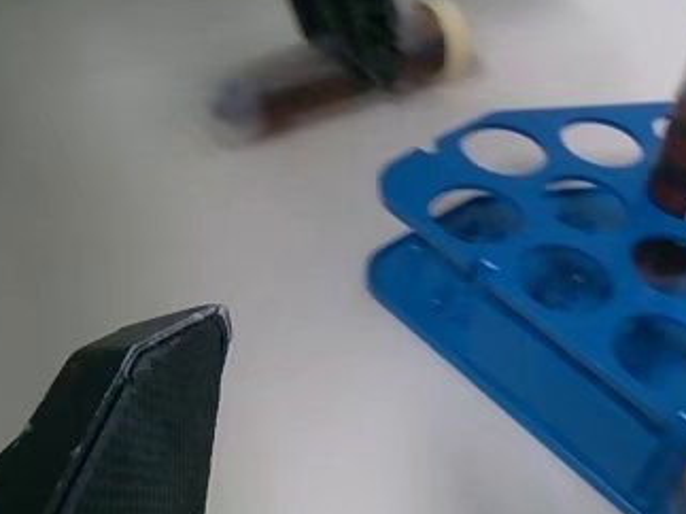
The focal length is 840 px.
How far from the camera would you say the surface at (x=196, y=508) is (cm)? Roughly 9.0 centimeters from the viewpoint.
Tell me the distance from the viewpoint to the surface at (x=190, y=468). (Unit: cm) Around 8.9 centimeters.
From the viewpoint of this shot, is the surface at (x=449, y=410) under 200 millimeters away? No
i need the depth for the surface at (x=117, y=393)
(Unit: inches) 3.0 inches from the camera.
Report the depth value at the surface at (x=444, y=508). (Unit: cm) The surface at (x=444, y=508) sits about 22.6 centimeters away.
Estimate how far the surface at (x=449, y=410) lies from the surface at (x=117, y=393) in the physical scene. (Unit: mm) Close to 186 millimeters.
